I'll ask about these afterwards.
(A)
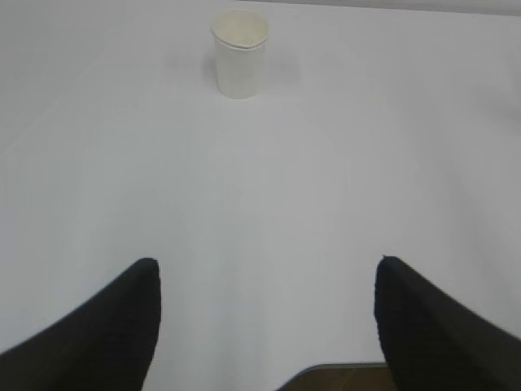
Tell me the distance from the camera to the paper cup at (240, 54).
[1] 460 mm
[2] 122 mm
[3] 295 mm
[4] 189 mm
1
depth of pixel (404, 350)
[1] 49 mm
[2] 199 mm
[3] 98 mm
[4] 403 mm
3
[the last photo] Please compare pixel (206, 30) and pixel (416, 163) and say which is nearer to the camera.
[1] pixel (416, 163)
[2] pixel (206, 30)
1
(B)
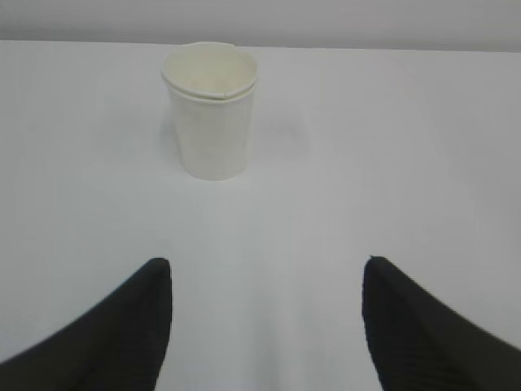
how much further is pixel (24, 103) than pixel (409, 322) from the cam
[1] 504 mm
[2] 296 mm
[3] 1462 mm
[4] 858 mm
2
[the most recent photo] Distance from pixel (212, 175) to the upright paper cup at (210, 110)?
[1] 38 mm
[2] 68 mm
2
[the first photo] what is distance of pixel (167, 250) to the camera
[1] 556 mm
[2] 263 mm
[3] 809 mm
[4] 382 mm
4
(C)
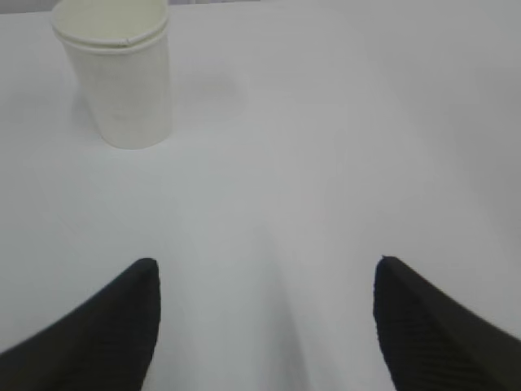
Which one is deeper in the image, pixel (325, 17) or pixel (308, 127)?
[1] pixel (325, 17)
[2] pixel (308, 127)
1
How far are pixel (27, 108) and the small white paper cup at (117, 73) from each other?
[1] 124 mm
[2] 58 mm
1
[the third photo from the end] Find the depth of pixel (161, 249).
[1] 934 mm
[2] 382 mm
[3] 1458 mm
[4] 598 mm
2
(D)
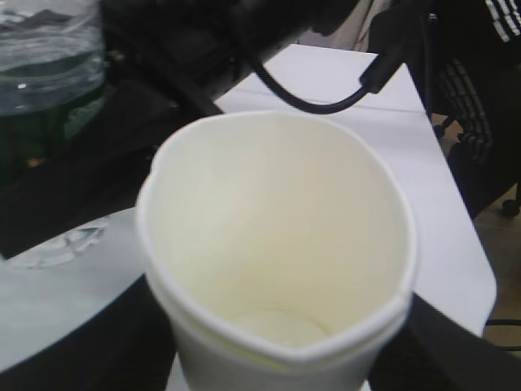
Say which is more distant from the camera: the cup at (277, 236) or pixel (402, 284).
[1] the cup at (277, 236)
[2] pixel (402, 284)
1
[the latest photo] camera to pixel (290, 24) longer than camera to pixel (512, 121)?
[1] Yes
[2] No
2
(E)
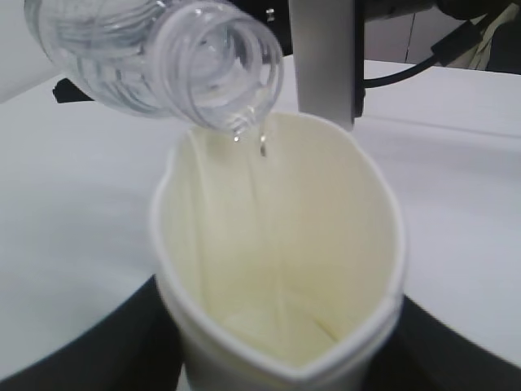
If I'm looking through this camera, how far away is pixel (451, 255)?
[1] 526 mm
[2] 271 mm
2
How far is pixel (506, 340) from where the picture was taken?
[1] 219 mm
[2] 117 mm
1
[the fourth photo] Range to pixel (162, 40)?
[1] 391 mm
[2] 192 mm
2
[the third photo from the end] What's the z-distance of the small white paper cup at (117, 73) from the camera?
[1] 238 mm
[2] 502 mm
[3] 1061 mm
1
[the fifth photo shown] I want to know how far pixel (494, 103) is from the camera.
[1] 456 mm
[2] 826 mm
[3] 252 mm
1
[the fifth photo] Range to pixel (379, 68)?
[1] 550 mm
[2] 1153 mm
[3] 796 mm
1
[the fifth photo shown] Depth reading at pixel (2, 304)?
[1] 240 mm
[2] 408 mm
1
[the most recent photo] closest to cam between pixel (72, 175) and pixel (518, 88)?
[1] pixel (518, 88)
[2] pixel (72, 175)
2
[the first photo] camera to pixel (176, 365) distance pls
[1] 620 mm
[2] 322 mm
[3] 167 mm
2
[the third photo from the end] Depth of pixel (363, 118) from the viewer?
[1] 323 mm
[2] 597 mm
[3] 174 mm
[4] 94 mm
1
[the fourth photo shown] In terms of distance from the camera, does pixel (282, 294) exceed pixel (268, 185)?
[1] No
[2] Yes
2
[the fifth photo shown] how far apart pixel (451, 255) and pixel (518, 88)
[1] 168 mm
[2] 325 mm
2
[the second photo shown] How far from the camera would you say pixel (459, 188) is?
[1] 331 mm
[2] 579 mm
1
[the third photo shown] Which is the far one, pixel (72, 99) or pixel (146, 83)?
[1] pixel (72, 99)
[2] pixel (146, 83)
1
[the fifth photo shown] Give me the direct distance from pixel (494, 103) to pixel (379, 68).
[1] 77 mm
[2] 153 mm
2
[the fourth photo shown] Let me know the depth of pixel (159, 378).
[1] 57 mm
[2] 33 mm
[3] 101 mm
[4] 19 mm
3
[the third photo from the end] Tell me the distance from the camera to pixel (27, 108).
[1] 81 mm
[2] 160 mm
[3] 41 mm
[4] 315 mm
4
